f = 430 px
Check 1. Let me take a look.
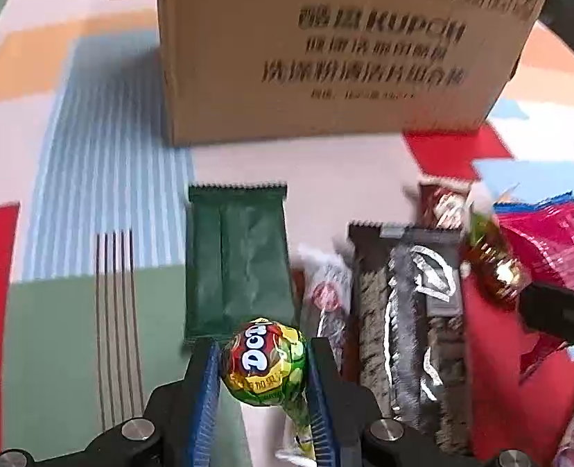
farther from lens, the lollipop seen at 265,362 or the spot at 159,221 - The spot at 159,221.
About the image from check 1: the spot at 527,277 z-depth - 0.146 m.
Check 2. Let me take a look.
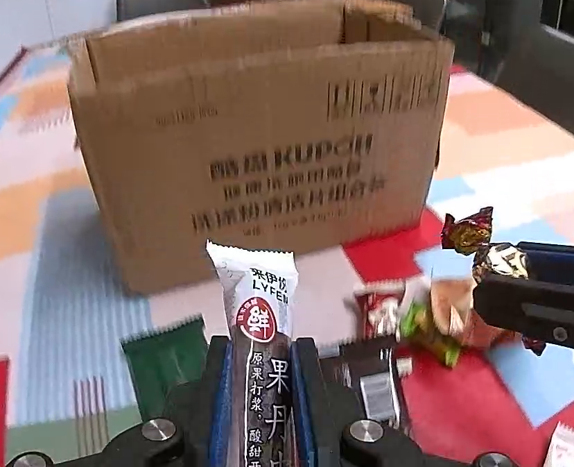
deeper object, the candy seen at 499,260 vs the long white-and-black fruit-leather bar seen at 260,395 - The candy.
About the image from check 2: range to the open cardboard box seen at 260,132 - 0.232 m.
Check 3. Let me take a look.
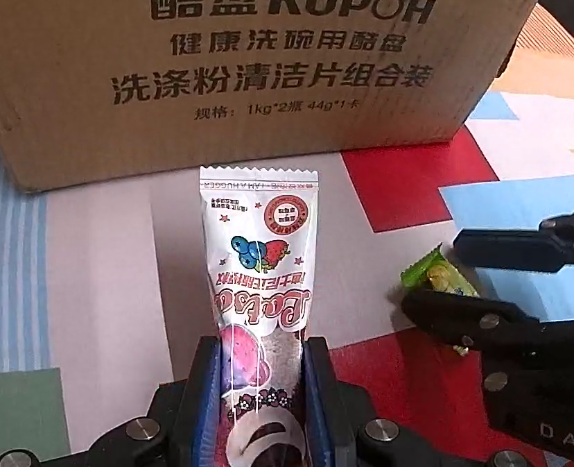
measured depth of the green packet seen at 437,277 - 0.169 m.
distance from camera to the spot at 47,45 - 0.110 m.
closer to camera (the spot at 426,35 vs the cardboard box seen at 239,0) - The cardboard box seen at 239,0.
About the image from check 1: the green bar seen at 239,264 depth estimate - 0.202 m.
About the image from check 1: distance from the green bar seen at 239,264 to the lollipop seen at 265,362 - 0.097 m.
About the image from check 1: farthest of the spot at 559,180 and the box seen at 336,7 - The spot at 559,180.
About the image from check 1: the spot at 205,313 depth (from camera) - 0.188 m.
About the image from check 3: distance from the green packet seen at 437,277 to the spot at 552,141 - 0.189 m.
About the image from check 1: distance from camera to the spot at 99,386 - 0.166 m.
